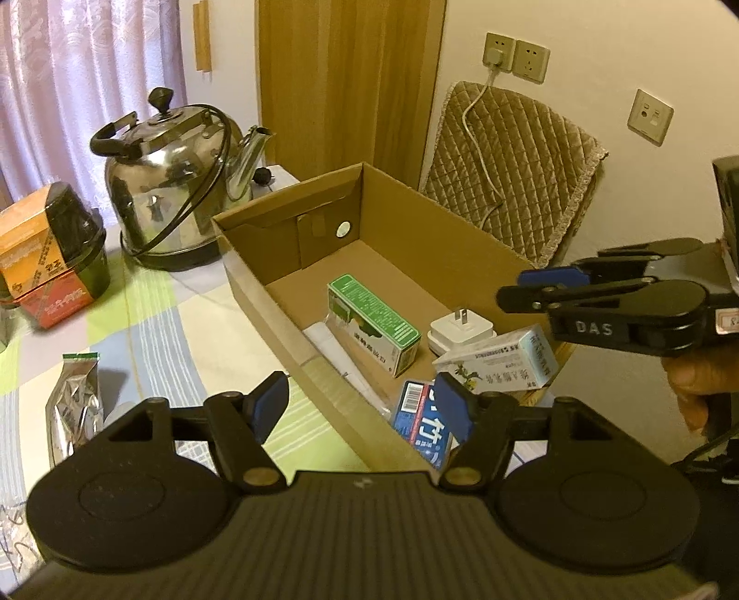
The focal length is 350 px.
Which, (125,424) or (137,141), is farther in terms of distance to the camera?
(137,141)

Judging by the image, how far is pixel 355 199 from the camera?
0.460 m

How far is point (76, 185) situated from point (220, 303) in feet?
4.193

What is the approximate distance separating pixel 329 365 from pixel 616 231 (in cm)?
71.5

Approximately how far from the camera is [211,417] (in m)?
0.081

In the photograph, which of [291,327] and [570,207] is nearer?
[291,327]

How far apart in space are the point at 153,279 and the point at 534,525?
20.71 inches

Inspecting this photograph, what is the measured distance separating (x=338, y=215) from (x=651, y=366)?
2.561 ft

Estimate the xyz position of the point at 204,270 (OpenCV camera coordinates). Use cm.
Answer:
(-22.8, -3.5, 46.0)

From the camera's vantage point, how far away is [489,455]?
0.066 metres

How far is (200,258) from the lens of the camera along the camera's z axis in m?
0.457

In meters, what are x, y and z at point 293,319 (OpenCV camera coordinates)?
(-0.083, 0.030, 0.411)

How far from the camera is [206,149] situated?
380 mm

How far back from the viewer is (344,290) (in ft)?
1.215

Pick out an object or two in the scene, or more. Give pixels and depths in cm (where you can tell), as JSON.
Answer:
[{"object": "blue pack", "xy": [423, 423], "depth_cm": 26.9}, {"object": "foil pouch", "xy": [76, 406], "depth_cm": 24.8}, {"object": "checked tablecloth", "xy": [153, 323], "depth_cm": 38.8}, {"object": "green carton", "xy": [374, 330], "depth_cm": 34.3}, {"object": "cardboard box", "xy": [296, 323]}]

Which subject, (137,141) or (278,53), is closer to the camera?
(137,141)

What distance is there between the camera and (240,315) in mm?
411

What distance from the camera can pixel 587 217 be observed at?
0.648 m
